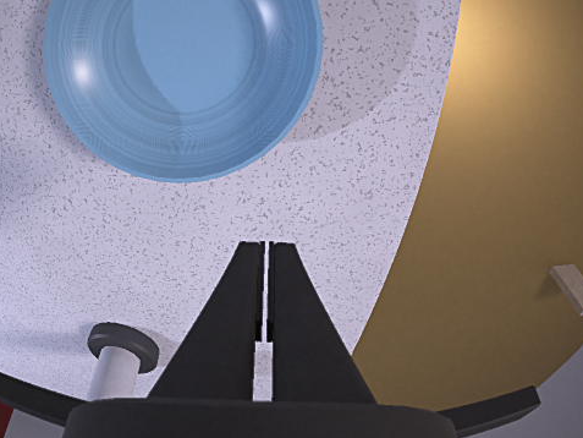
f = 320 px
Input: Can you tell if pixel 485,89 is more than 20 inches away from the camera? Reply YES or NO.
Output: YES
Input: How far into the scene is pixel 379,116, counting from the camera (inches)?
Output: Roughly 7.8 inches
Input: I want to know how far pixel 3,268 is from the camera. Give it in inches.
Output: Roughly 10.0 inches
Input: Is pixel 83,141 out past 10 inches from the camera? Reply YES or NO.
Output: NO
